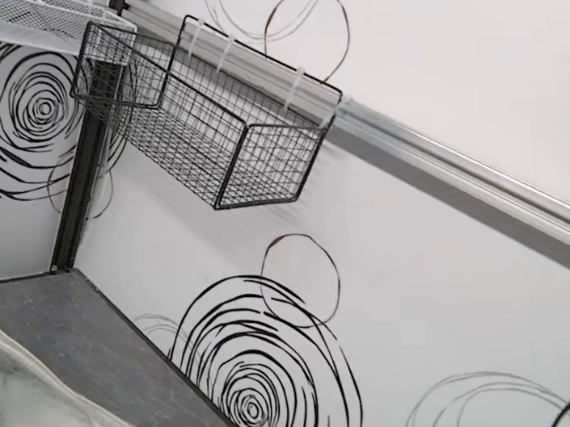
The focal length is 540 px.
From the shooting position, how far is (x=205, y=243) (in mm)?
795

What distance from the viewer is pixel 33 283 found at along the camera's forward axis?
0.799m

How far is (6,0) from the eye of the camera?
2.106ft

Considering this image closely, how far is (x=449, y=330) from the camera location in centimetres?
61.9

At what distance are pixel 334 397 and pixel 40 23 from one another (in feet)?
1.912

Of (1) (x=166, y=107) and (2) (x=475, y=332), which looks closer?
(2) (x=475, y=332)

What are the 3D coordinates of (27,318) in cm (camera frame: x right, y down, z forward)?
(-37.4, 14.1, 72.7)

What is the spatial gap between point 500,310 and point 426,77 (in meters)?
0.240

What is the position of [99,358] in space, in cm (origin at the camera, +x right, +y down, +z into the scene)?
(-26.5, 19.2, 72.2)

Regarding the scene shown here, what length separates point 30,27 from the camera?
65.7 cm

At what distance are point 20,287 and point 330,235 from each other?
18.70 inches

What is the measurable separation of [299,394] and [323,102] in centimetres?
35.0

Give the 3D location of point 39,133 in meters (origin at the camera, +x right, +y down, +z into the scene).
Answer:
(-0.384, -0.115, 0.803)

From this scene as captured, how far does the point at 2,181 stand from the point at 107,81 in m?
0.219

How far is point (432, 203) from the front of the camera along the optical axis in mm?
620

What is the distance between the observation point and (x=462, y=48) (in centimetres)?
59.7

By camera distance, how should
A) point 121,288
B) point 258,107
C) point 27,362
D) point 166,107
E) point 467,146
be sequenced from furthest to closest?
1. point 121,288
2. point 166,107
3. point 258,107
4. point 467,146
5. point 27,362

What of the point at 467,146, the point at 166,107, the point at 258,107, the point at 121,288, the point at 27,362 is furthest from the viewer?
the point at 121,288

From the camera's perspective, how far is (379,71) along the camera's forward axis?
0.644 metres

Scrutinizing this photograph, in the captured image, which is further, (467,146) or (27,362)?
(467,146)

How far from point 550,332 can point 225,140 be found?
0.421 meters

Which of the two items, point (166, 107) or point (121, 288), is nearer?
point (166, 107)

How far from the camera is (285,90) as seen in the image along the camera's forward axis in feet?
2.144
